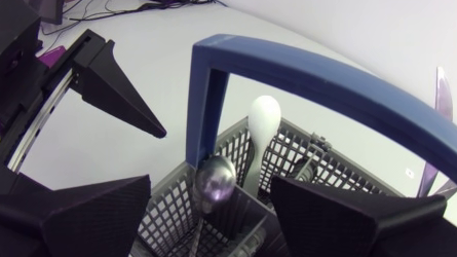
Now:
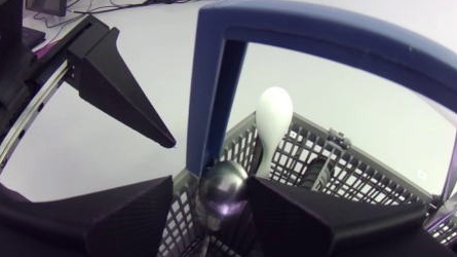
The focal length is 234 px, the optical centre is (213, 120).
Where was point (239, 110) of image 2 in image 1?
[232, 115]
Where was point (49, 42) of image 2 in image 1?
[48, 50]
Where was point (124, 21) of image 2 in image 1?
[120, 27]
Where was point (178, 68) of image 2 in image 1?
[173, 75]
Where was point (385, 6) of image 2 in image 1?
[375, 8]
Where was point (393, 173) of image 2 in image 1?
[369, 174]
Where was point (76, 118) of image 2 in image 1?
[77, 127]
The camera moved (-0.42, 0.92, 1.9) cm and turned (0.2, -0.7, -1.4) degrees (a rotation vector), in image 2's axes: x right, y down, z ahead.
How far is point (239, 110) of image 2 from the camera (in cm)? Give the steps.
Match in image 1: (232, 115)
Lens distortion: small
Without the rotation = (232, 115) rotated by (-0.2, 0.7, 1.4) degrees = (235, 116)
Disparity in y = 116 - 110 = 6 px, too small to triangulate
Depth: about 33.9 cm
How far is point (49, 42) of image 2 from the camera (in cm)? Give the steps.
Match in image 1: (48, 50)
Lens distortion: too large to triangulate
Depth: about 53.7 cm
